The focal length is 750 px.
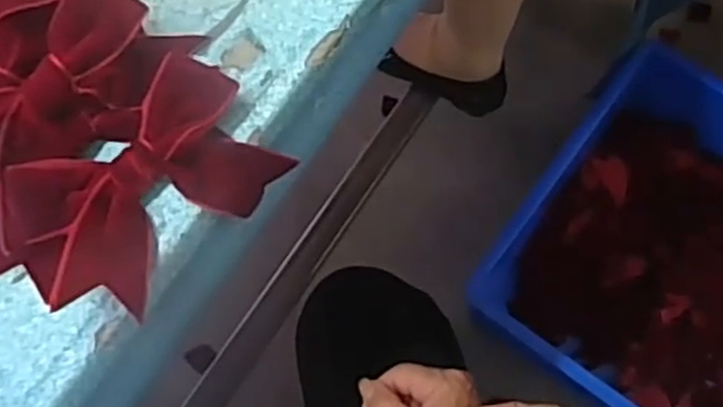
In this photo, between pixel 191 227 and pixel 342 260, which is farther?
pixel 342 260

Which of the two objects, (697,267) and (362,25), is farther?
(697,267)

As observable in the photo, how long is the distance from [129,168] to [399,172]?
674 mm

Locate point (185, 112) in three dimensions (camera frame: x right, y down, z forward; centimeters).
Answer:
(-8.7, -4.8, 41.2)

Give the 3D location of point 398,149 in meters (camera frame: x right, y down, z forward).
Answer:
(0.057, -0.076, 1.059)

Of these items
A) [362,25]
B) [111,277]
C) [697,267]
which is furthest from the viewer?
[697,267]

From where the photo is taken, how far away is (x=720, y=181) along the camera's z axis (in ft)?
3.157

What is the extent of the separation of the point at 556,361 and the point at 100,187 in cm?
56.7

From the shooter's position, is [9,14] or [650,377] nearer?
[9,14]

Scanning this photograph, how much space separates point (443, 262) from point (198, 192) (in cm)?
68.6

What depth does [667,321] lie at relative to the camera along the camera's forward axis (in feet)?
3.139

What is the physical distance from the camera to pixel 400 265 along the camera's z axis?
1058 mm

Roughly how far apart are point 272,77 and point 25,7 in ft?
0.406

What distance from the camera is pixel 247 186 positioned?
1.372 ft

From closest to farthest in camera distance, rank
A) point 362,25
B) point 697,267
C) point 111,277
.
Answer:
1. point 111,277
2. point 362,25
3. point 697,267

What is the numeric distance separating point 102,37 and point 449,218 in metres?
0.706

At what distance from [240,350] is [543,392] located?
1.313ft

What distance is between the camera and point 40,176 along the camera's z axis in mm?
408

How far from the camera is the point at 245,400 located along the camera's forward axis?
3.422 feet

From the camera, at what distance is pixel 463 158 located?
105.4cm

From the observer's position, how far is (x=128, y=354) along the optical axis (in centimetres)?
41.7

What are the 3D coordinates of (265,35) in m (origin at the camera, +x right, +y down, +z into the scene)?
(-0.050, -0.094, 0.432)

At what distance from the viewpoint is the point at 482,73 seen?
3.119 feet
